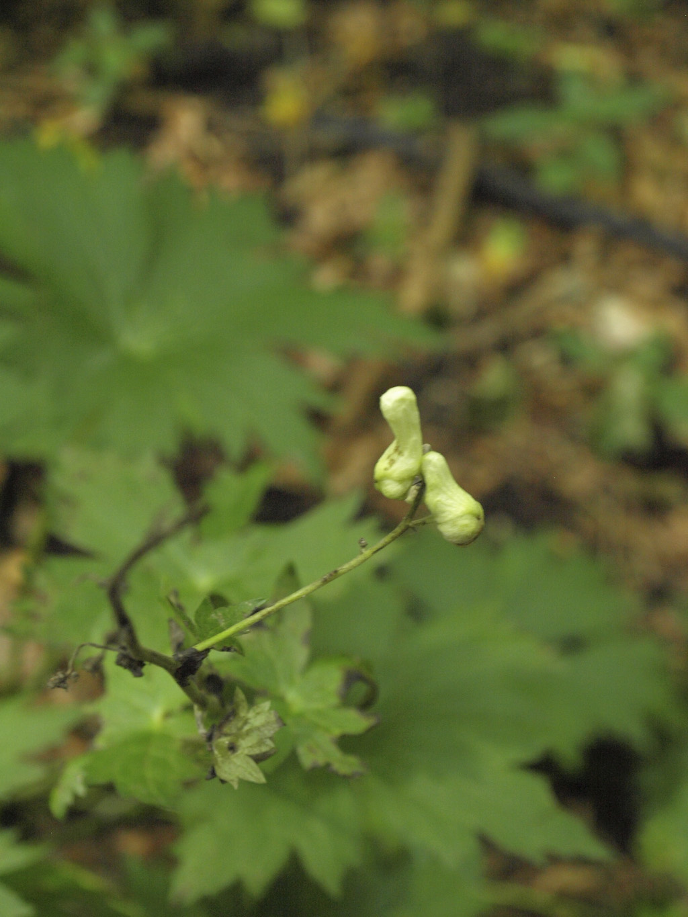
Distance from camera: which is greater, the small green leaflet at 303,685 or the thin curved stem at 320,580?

The small green leaflet.

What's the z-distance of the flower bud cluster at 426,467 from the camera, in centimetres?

19.1 cm.

